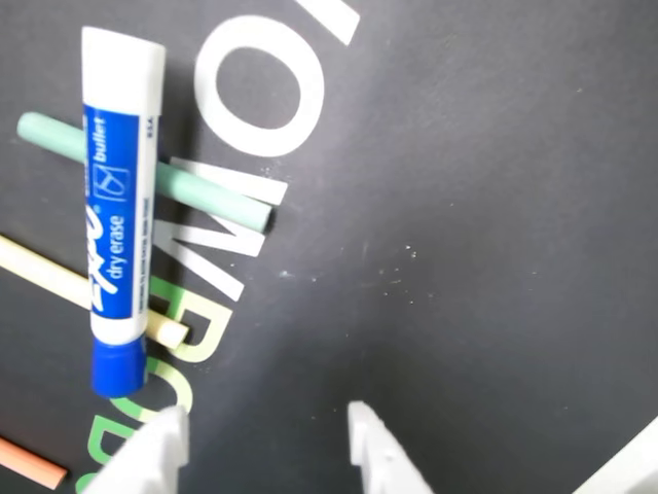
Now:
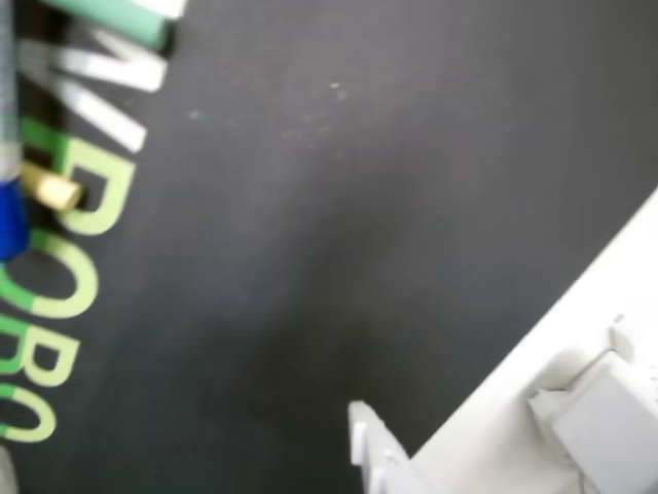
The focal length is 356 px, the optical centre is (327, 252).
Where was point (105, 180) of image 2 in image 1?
[208, 321]
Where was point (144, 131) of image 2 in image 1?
[243, 285]
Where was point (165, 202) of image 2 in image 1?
[255, 338]
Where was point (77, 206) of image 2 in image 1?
[184, 341]
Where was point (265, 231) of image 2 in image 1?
[340, 363]
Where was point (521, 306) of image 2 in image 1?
[601, 440]
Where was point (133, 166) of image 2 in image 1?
[231, 311]
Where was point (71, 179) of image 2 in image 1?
[181, 321]
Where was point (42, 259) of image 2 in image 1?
[153, 379]
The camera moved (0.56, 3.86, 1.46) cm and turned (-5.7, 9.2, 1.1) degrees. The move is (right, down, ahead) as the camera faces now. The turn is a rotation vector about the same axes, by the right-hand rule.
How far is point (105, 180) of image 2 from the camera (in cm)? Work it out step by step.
In image 1: (208, 321)
Lens distortion: small
With the camera's turn undone = (208, 321) rotated by (5.7, -9.2, -1.1) degrees = (144, 291)
Shift in y = 291 - 180 = 111 px
Pixels from centre = 291 - 252 = 39 px
Depth = (focal length × move down - pixels from centre × move ahead) / shift = (356 × 3.86 - 39 × 1.46) / 111 = (1374.16 - 56.94) / 111 = 1317.22 / 111 = 11.9 cm
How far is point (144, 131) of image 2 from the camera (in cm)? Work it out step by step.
In image 1: (243, 285)
Lens distortion: small
With the camera's turn undone = (243, 285) rotated by (5.7, -9.2, -1.1) degrees = (181, 252)
Shift in y = 252 - 131 = 121 px
Pixels from centre = 252 - 252 = 0 px
Depth = (focal length × move down - pixels from centre × move ahead) / shift = (356 × 3.86 - 0 × 1.46) / 121 = (1374.16 - 0) / 121 = 1374.16 / 121 = 11.4 cm
